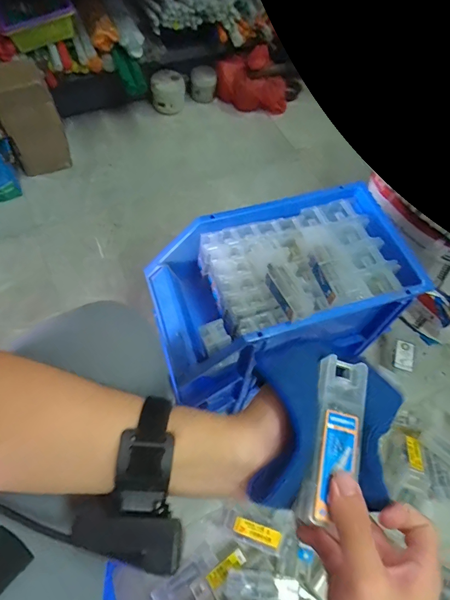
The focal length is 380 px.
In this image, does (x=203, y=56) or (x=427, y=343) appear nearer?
(x=427, y=343)

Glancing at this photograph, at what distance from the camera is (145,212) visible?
105.1 cm

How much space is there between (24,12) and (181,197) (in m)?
0.54

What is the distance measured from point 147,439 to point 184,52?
1115 millimetres

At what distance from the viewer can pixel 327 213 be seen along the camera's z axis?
58.1 centimetres

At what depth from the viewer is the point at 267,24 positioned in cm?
107.6

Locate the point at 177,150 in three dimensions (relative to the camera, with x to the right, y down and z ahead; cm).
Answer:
(-14.7, -45.7, 117.8)

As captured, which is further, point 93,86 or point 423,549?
point 93,86

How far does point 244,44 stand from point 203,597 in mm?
1296

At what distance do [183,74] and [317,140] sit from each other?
43.4cm

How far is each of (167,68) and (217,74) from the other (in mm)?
147

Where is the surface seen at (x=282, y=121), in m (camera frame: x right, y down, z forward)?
(0.175, -0.541, 1.167)

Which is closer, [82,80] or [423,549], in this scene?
[423,549]

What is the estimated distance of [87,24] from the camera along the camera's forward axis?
96.2 centimetres

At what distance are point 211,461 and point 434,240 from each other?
2.208 feet

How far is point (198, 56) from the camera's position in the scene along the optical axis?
107.5cm

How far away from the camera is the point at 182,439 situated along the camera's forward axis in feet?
0.87

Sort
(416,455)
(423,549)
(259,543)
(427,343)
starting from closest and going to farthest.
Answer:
(423,549) < (259,543) < (416,455) < (427,343)

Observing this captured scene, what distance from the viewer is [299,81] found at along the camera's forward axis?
3.744 feet

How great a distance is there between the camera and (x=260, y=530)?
25.41 inches

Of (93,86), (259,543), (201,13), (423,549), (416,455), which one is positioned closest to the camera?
(423,549)

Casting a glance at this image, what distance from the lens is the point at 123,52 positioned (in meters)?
1.00

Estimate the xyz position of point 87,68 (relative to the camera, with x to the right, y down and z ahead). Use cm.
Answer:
(-36.2, -61.0, 101.1)
